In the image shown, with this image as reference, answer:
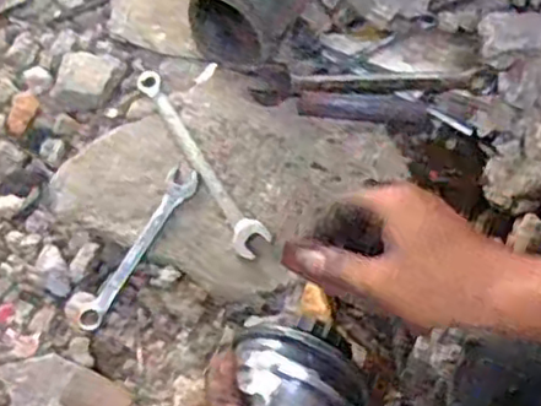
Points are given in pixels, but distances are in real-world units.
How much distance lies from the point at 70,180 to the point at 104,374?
6.31 inches

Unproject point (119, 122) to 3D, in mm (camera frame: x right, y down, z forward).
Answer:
(-127, -68, 674)

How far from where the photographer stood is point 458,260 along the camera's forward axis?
0.422m

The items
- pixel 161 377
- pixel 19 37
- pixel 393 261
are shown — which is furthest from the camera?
pixel 19 37

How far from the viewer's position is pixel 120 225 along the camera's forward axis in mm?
625

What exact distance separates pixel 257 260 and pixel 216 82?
0.157 metres

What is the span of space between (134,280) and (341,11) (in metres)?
0.289

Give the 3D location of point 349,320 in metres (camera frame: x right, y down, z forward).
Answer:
(0.056, 0.084, 0.570)

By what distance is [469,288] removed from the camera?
0.418 metres

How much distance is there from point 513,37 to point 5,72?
1.411 ft

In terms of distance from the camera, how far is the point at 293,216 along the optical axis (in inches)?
23.74

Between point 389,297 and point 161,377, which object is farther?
point 161,377

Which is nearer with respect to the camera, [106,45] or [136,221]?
[136,221]

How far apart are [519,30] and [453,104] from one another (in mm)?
79

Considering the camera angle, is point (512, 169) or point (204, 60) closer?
point (512, 169)

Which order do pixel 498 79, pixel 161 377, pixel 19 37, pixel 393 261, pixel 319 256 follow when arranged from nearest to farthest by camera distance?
pixel 393 261
pixel 319 256
pixel 161 377
pixel 498 79
pixel 19 37

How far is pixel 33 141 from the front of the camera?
26.34 inches

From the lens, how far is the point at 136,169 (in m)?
0.634

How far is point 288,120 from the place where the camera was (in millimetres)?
633

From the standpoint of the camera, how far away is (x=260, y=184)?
24.26 inches

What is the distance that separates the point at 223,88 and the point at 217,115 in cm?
2.5

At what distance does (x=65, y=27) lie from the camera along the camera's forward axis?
710mm

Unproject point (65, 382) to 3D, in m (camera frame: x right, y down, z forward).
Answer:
(-0.151, 0.132, 0.587)
